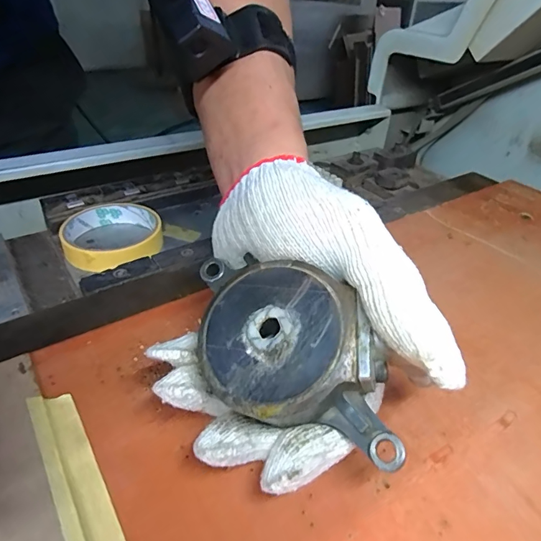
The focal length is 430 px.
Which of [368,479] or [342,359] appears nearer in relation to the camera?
[342,359]

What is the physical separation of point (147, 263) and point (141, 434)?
156 millimetres

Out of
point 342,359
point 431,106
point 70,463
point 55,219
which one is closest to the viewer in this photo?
point 342,359

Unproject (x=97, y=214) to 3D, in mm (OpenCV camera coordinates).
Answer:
(-165, -54, 412)

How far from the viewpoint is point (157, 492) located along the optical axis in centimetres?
18.7

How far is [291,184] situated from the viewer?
7.67 inches

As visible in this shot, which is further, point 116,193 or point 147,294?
point 116,193

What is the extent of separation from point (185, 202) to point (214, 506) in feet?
1.11

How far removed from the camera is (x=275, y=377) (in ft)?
0.55

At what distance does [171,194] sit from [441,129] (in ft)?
1.80

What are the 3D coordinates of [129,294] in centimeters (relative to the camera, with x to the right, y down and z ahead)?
(-10.0, 1.7, 30.6)

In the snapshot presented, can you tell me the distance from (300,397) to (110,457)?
99 millimetres

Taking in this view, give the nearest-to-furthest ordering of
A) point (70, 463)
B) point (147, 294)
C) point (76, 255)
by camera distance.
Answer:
point (70, 463) → point (147, 294) → point (76, 255)

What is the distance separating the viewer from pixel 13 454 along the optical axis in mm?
197

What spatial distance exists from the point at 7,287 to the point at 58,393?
15.7 cm

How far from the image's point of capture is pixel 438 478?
0.20 metres

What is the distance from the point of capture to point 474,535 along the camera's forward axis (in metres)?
0.18

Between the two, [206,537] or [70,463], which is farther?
[70,463]

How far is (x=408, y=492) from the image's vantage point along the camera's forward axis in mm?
191

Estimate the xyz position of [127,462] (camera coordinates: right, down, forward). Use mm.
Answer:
(-65, 86, 197)

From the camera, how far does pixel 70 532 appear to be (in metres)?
0.17

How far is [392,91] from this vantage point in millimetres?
728

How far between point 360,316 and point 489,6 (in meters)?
0.54
